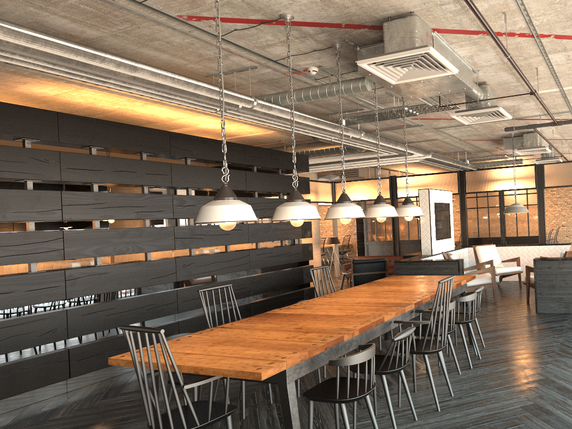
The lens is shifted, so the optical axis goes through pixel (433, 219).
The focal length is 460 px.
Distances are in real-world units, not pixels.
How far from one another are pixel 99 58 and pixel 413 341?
3028 millimetres

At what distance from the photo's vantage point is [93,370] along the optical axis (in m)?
4.73

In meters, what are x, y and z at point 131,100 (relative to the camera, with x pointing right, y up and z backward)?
(-3.58, 1.41, -5.50)

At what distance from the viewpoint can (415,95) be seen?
16.5 ft

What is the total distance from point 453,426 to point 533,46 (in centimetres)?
340

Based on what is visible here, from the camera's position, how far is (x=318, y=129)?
5859mm

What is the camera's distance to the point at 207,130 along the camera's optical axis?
7.40m

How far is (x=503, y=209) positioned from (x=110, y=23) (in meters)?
10.2

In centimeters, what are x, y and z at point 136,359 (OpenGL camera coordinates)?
(-158, -75, -247)

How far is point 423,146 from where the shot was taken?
9999 millimetres

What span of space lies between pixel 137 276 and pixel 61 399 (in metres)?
1.36

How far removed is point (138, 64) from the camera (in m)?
3.46

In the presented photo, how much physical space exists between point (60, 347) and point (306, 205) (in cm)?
320

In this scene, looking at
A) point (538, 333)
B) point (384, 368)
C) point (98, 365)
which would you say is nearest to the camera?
point (384, 368)

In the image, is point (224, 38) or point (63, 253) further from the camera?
point (63, 253)

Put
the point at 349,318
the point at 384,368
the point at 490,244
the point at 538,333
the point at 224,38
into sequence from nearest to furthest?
the point at 384,368
the point at 349,318
the point at 224,38
the point at 538,333
the point at 490,244

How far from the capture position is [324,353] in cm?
288

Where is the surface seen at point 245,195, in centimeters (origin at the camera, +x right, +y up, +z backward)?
(-338, 42, -836)

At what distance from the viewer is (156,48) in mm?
4005

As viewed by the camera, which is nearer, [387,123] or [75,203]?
[75,203]

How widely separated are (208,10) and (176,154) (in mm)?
2915

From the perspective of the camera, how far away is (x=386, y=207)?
4608mm

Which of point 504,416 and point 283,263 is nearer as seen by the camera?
point 504,416
